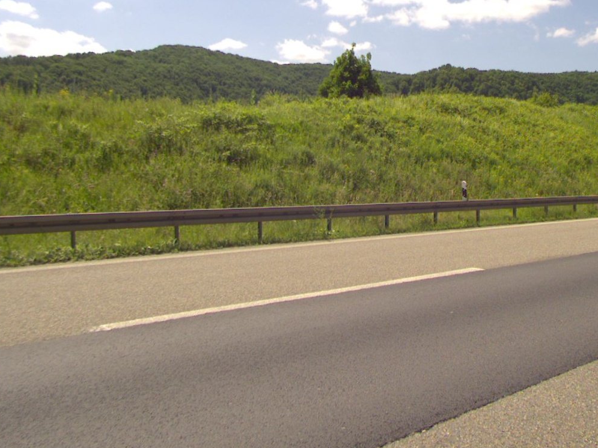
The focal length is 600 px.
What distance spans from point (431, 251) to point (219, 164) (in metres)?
8.12

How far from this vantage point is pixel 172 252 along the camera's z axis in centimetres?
1172

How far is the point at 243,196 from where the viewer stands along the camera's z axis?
16790 mm

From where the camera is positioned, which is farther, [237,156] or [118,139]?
[237,156]

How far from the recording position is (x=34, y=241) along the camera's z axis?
12375 millimetres

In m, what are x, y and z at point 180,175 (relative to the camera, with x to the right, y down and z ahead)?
(-3.14, -1.28, 16.26)

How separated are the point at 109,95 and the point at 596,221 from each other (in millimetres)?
15925

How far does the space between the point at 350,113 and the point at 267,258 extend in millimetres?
14725

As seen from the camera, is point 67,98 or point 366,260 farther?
point 67,98

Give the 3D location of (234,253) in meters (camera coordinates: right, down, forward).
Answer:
(-1.19, 0.52, 11.47)

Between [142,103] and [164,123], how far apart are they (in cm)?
181

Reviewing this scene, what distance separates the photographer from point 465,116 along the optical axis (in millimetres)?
30133

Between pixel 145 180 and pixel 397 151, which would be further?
pixel 397 151

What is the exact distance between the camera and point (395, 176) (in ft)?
68.0

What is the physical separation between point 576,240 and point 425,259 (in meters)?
4.99

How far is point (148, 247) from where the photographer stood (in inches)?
463

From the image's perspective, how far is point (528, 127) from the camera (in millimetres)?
32136

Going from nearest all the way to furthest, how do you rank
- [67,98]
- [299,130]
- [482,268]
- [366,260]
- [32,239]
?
[482,268]
[366,260]
[32,239]
[67,98]
[299,130]

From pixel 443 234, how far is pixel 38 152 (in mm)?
10206

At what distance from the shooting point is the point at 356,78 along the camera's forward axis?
41955 millimetres

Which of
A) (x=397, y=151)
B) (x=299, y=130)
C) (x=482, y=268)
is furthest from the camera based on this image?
(x=397, y=151)

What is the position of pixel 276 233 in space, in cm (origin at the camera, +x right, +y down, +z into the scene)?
(-51, 21, 1410)

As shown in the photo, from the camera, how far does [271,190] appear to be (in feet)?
58.0
